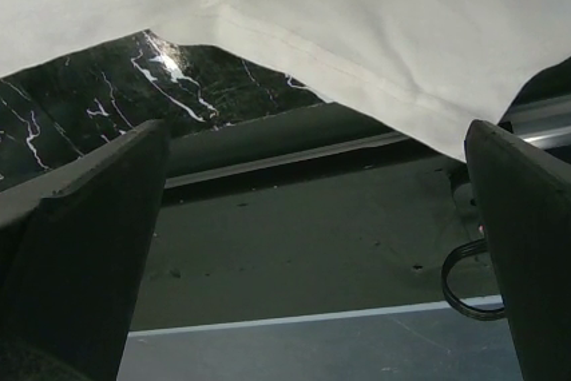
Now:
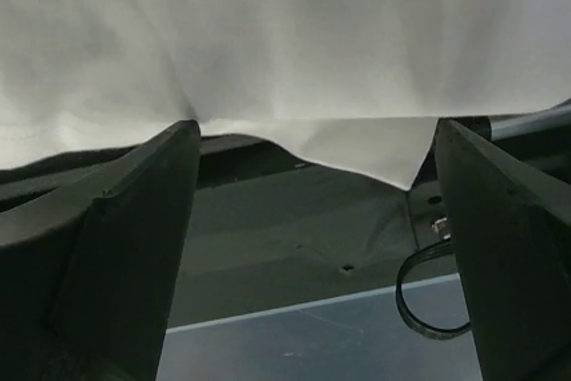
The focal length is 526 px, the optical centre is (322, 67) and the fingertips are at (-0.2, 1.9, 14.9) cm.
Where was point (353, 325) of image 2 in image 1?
[440, 343]
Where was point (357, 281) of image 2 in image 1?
[431, 288]
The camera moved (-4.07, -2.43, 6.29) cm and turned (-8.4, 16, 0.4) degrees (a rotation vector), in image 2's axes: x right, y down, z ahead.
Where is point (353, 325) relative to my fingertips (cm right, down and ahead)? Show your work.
Match in image 1: (440, 343)
Lens distortion: small
With the camera's turn undone = (440, 343) rotated by (8.4, -16, -0.4) degrees = (290, 246)
Parallax in y = 246 - 325 = -79 px
Pixels from centre = 246 - 67 = 179 px
Depth = (focal length × move down - pixels from centre × move ahead) / parallax = (526 × (-2.43) - 179 × 6.29) / (-79) = (-1278.18 - 1125.91) / (-79) = -2404.09 / (-79) = 30.4 cm
Right of the camera = (x - centre x) × depth / focal length = (353 - 322) × 30.4 / 526 = 1.8 cm
Down from the camera = (y - centre y) × depth / focal length = (325 - 67) × 30.4 / 526 = 14.9 cm
From the fingertips = (right, down, depth) - fingertips = (1.8, 14.9, 30.4) - (-0.2, 1.9, 14.9) = (2.0, 13.0, 15.5) cm
If I closed now, would that point be between the fingertips? no
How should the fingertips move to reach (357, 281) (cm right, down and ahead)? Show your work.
Match in image 1: (431, 288)
Lens distortion: small
With the camera's turn undone = (431, 288) rotated by (8.4, -16, -0.4) degrees = (282, 198)
Parallax in y = 198 - 281 = -83 px
Pixels from centre = 198 - 67 = 131 px
Depth = (focal length × move down - pixels from centre × move ahead) / parallax = (526 × (-2.43) - 131 × 6.29) / (-83) = (-1278.18 - 823.99) / (-83) = -2102.17 / (-83) = 25.3 cm
Right of the camera = (x - centre x) × depth / focal length = (357 - 322) × 25.3 / 526 = 1.7 cm
Down from the camera = (y - centre y) × depth / focal length = (281 - 67) × 25.3 / 526 = 10.3 cm
From the fingertips = (right, down, depth) - fingertips = (1.7, 10.3, 25.3) - (-0.2, 1.9, 14.9) = (1.9, 8.4, 10.4) cm
If I closed now, would that point be between the fingertips? no
